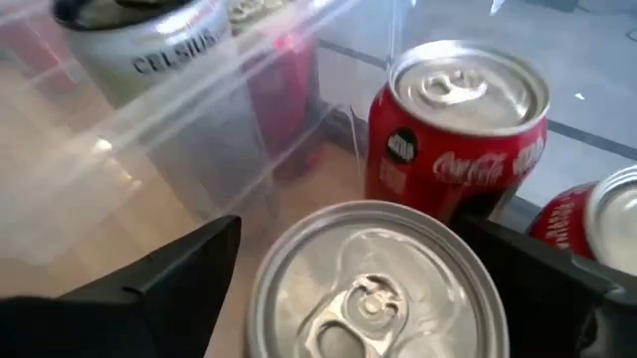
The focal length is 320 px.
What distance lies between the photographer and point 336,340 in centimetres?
7.0

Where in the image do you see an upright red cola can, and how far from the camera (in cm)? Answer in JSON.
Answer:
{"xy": [456, 135], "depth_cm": 10.9}

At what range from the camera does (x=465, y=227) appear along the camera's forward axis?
10.2cm

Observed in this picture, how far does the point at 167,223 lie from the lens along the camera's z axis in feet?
0.799

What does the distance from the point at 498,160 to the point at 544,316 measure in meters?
0.054

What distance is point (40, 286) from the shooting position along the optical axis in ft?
0.713

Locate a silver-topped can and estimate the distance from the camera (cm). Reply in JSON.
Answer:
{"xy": [376, 282], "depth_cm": 7.5}

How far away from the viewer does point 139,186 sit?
269 millimetres

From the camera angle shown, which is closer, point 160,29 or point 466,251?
point 466,251

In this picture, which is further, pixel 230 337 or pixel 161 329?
pixel 230 337

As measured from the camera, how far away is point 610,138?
0.864 feet

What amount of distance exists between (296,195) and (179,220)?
90 millimetres

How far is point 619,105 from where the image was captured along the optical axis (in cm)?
28.7

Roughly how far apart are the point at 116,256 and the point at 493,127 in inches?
9.73

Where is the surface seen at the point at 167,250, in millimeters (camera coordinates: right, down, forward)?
(-36, 17, 77)

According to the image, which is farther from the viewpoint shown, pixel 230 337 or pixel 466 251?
pixel 230 337

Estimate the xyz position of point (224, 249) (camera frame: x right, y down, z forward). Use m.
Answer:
(-0.027, 0.020, 0.094)

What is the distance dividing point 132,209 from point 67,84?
199mm

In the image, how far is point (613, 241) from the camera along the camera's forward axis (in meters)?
0.080
